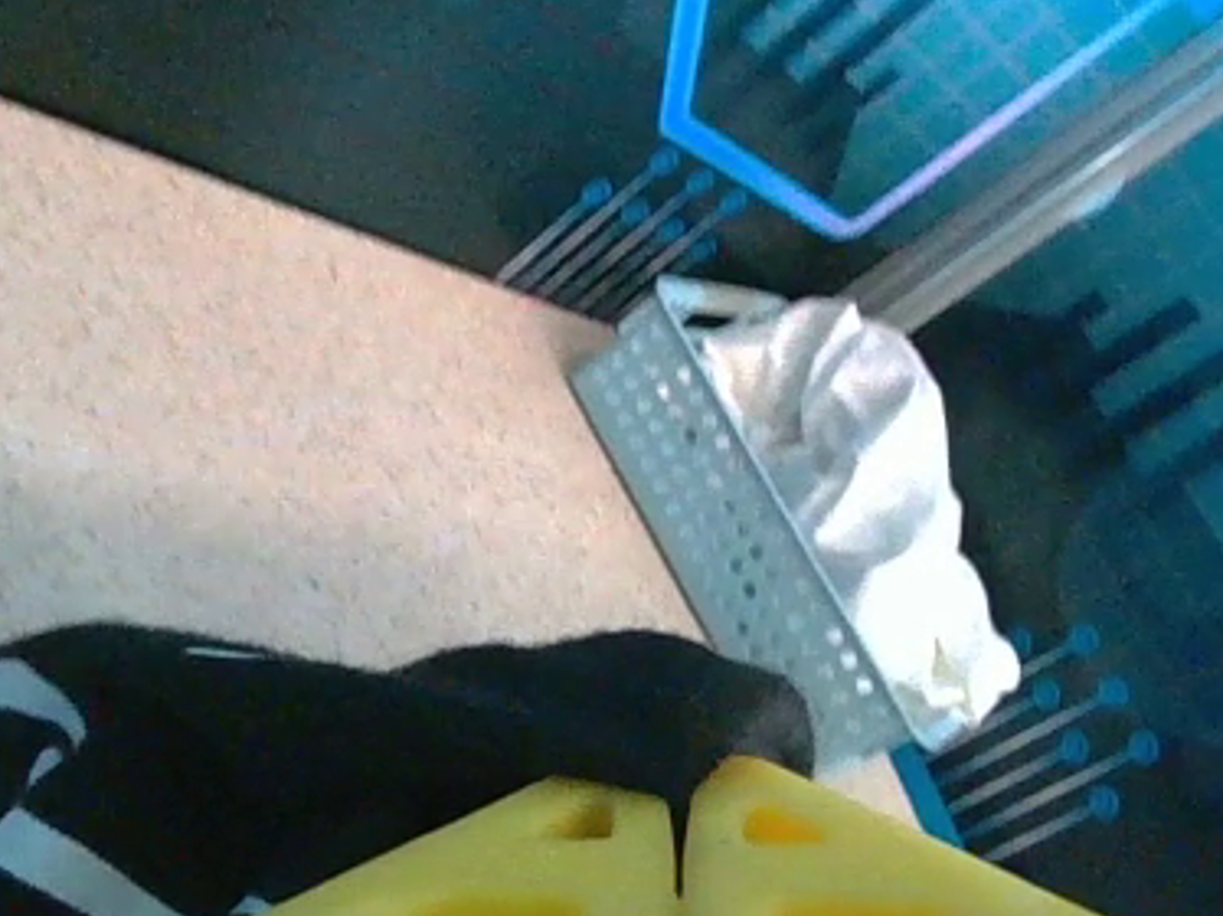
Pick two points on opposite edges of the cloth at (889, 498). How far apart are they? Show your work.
Physical size ≈ 27.8 cm
Edges: (784, 312), (1001, 696)
Size in the image = √((1001 − 784)² + (696 − 312)²) = 441 px
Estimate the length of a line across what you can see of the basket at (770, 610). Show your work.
Physical size ≈ 27.9 cm
Edges: (657, 286), (830, 769)
Size in the image = √((830 − 657)² + (769 − 286)²) = 513 px
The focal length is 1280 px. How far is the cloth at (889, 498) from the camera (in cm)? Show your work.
Distance from the camera = focal length × physical size / size in the image = 1280 × 27.8 / 441 = 80.7 cm
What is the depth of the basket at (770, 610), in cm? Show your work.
Distance from the camera = focal length × physical size / size in the image = 1280 × 27.9 / 513 = 69.6 cm
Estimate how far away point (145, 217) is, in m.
0.55
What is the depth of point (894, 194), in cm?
84.8
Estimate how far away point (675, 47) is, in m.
0.66
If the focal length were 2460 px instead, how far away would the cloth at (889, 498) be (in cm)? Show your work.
Distance from the camera = focal length × physical size / size in the image = 2460 × 27.8 / 441 = 155.1 cm
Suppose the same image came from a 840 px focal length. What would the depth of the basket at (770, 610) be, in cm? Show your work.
Distance from the camera = focal length × physical size / size in the image = 840 × 27.9 / 513 = 45.7 cm
